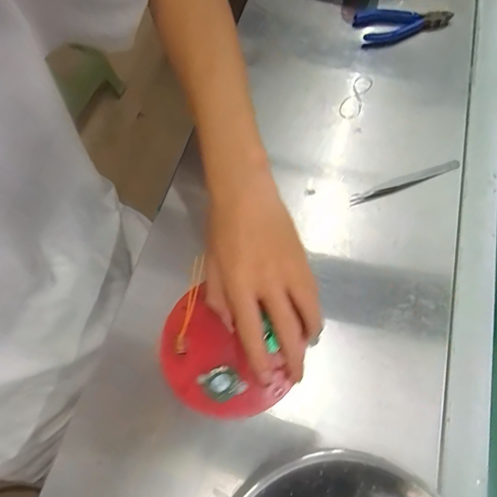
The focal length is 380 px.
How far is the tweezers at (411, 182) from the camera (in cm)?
41.4
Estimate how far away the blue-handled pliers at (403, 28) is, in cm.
50.9
